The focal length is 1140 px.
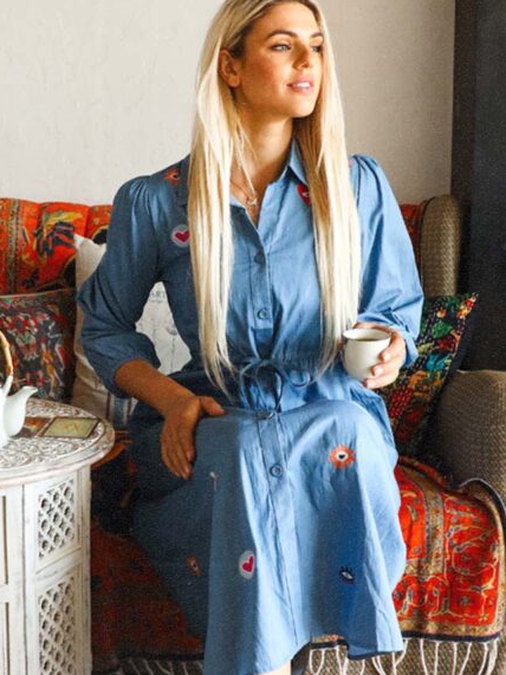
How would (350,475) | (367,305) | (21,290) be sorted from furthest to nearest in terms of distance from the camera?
1. (21,290)
2. (367,305)
3. (350,475)

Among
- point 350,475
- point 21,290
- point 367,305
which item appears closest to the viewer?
point 350,475

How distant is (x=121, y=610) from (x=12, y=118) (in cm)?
133

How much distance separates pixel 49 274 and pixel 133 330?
677mm

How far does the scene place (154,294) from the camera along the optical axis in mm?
2490

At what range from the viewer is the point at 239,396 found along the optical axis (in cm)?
186

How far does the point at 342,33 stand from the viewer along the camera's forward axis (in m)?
2.80

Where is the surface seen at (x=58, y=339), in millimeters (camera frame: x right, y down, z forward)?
(-416, 5, 2428)

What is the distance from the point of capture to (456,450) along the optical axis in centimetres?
219

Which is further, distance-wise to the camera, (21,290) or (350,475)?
(21,290)

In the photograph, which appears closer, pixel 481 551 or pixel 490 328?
pixel 481 551

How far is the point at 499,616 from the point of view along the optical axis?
2056 mm

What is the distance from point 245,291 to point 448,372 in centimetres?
64

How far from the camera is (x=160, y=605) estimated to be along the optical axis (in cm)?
206

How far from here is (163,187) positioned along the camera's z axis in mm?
1937

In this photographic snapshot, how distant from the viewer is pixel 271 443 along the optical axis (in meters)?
1.65

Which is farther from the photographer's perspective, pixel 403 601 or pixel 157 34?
pixel 157 34

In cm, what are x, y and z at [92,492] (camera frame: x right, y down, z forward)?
(-29, 28, 207)

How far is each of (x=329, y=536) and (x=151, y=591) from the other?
0.51m

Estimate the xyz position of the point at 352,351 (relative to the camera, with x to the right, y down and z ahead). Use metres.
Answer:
(0.15, 0.02, 1.68)

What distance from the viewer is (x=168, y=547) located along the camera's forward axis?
1883 millimetres

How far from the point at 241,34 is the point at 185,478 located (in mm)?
721

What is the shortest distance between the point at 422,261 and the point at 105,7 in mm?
990
